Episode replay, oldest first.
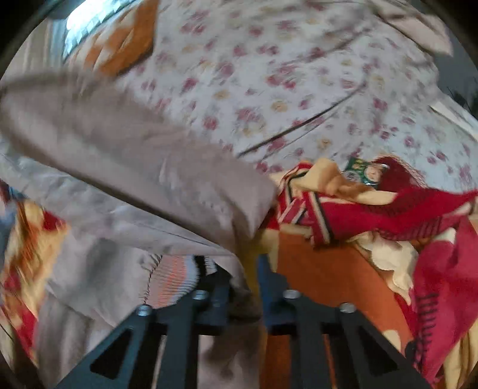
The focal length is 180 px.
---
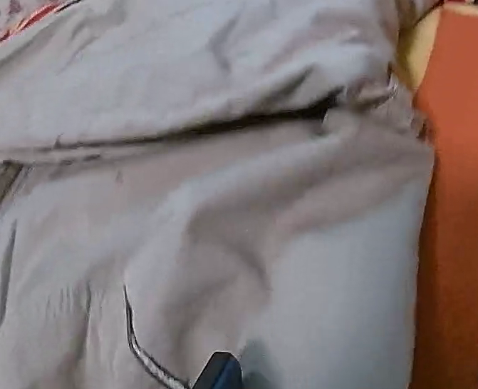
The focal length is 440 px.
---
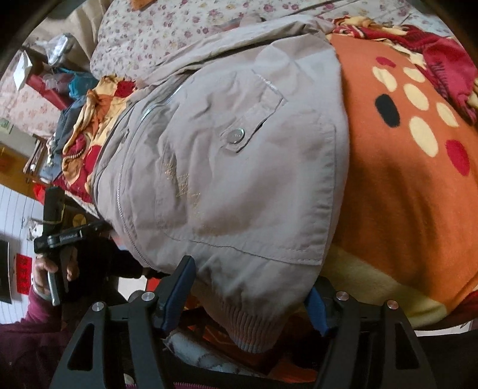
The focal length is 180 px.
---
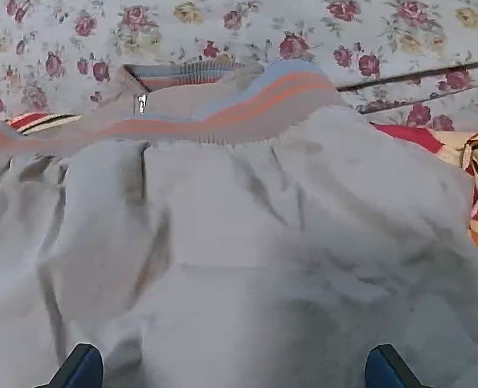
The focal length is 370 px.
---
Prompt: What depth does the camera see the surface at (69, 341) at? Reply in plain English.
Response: About 110 mm.

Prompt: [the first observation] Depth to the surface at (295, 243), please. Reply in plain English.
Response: Close to 200 mm.

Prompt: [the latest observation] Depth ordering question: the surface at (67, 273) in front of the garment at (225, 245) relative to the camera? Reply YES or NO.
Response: YES

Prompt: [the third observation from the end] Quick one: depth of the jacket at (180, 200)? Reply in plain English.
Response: Somewhere near 150 mm.

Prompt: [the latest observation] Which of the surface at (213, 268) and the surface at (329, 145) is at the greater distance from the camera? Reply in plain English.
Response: The farther one is the surface at (329, 145).

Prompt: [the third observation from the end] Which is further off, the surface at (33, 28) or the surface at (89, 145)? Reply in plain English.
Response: I think the surface at (33, 28).

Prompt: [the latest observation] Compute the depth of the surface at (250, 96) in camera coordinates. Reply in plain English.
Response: It's roughly 253 mm from the lens.

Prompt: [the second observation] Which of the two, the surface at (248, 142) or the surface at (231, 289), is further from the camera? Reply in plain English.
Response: The surface at (248, 142) is farther.

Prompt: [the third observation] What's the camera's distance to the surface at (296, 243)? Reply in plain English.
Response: 92 mm, roughly.

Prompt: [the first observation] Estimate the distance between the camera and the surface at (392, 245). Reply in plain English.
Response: Depth: 159 mm.

